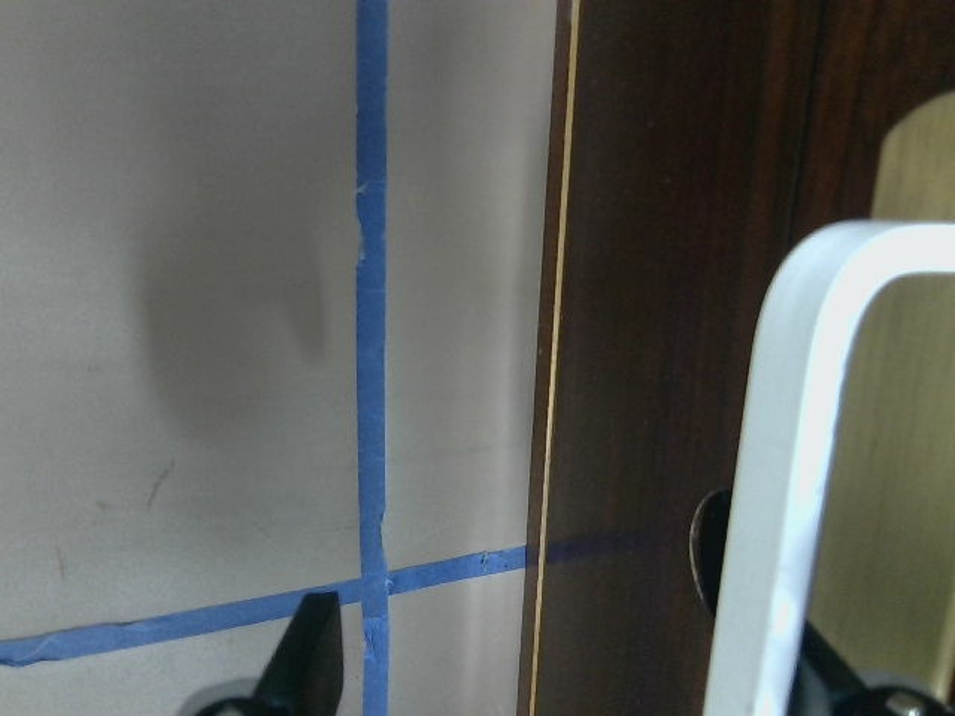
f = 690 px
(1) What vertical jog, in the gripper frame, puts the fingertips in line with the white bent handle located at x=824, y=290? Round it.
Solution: 7 centimetres up
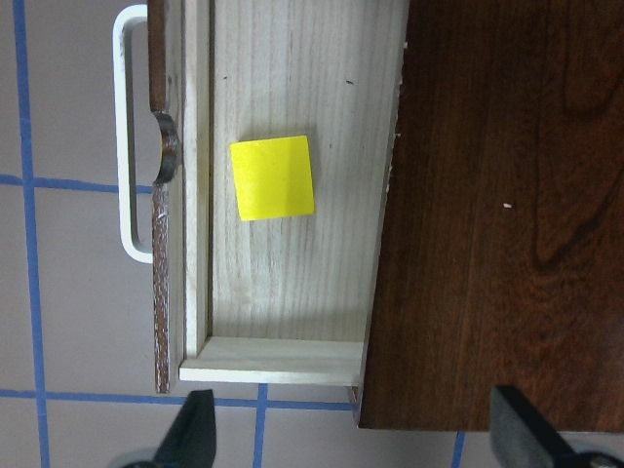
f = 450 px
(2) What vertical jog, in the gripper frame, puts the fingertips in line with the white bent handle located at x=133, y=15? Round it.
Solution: 18 centimetres up
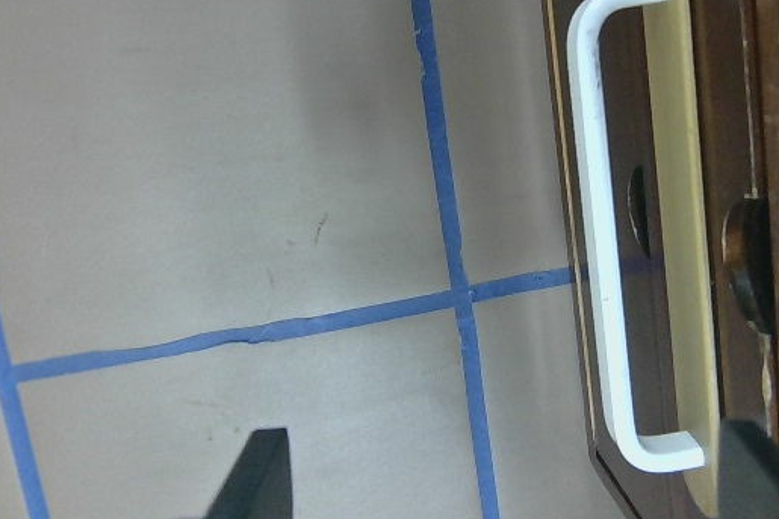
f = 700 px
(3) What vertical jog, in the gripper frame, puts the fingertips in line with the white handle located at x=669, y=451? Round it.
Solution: 4 centimetres down
